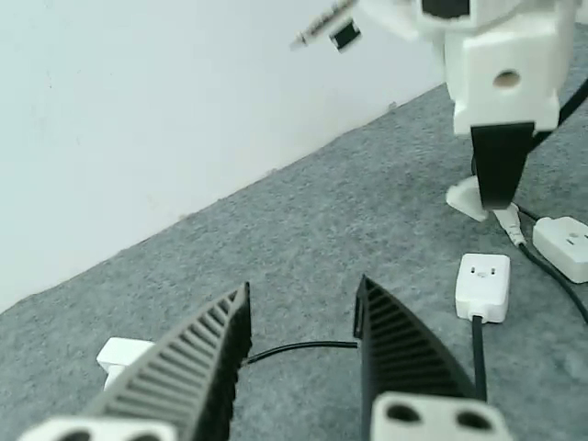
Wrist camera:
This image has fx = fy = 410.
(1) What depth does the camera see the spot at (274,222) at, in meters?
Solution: 0.427 meters
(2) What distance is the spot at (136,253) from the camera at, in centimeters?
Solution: 45.3 centimeters
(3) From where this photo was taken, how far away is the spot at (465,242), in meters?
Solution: 0.331 meters
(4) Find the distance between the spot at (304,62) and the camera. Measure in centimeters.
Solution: 48.3 centimeters
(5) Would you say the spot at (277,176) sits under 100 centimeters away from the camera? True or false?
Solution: true
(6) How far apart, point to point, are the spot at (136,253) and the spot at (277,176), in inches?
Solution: 7.2 inches
